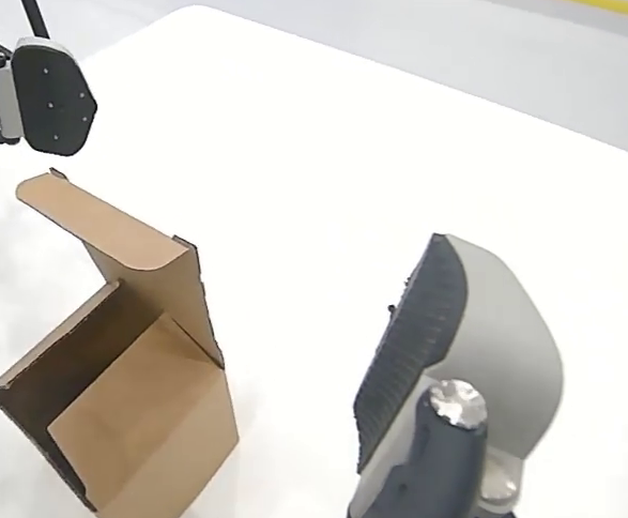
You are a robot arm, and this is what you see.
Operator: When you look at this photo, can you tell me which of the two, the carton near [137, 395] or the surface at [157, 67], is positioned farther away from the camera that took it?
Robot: surface at [157, 67]
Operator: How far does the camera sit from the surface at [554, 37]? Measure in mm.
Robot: 1738
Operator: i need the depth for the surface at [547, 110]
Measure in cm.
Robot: 150.4
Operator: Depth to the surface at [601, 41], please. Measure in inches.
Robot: 67.5
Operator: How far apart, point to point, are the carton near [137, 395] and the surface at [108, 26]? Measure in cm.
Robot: 213.7
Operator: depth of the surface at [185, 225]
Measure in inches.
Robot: 15.4
